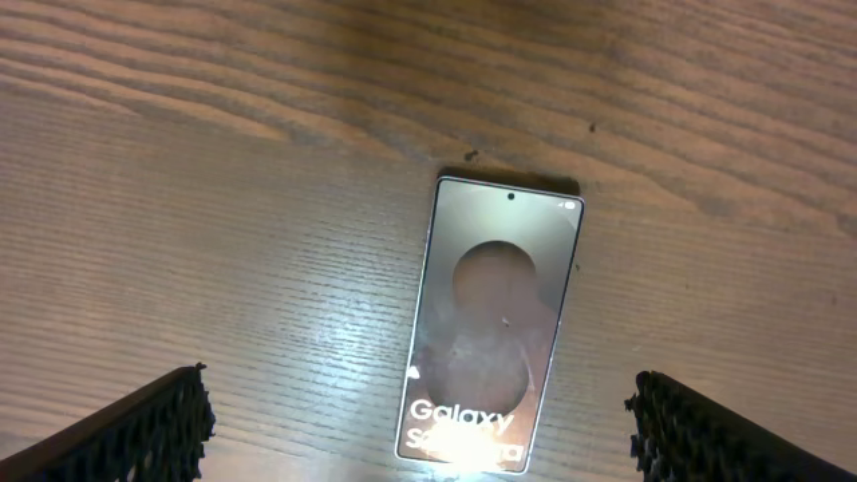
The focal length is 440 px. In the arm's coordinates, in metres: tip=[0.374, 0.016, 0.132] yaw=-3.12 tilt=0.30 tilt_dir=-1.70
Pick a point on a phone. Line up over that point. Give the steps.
Phone: at (504, 229)
Where the gripper would land: (418, 261)
Offset right in the picture ~ 0.043 m
Offset up in the picture ~ 0.019 m
Picture right, in the arm's axes = (cos(yaw), sin(yaw)) = (cos(-3.12), sin(-3.12)) = (-1.000, -0.022)
Picture up, in the arm's axes = (-sin(yaw), cos(yaw)) = (0.022, -1.000)
Move = offset right * picture right + offset up * picture up = 0.043 * (-1.000, -0.022) + 0.019 * (0.022, -1.000) = (-0.043, -0.020) m
New position = tip + move = (0.374, 0.016) + (-0.043, -0.020) = (0.331, -0.004) m
Length of the move = sqrt((-0.043)**2 + (-0.020)**2) = 0.047 m
Lined up already (within 0.02 m)? 0.047 >= 0.02, so no
